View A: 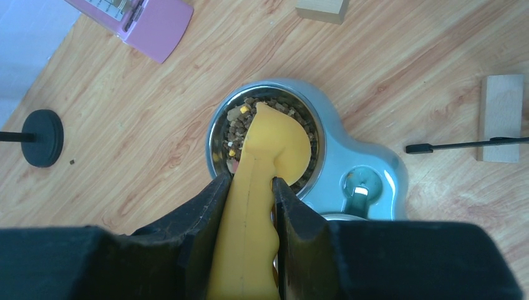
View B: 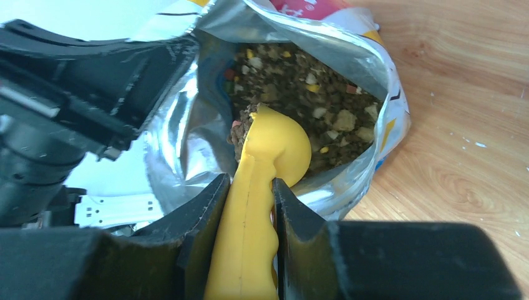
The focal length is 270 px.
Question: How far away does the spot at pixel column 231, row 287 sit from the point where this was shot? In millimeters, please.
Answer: about 79 mm

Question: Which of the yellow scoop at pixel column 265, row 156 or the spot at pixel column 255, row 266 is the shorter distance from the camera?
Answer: the spot at pixel column 255, row 266

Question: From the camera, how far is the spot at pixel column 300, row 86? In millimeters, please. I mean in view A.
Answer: about 277 mm

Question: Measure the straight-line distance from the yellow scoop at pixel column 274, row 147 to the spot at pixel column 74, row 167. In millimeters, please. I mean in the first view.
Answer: about 456 mm

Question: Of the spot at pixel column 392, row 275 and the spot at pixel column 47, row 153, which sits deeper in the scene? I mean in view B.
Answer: the spot at pixel column 47, row 153

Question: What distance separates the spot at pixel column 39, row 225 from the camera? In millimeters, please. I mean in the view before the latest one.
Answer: about 509 mm

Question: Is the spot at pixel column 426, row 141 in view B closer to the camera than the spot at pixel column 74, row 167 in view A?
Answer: yes

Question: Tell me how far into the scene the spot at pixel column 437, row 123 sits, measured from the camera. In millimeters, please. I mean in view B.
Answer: about 280 mm

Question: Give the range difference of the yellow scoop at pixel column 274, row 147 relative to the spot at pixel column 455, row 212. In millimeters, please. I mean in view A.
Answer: about -75 mm

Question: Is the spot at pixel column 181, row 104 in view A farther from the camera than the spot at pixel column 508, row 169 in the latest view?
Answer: yes

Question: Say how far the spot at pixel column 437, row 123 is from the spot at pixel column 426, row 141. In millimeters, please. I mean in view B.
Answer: about 22 mm

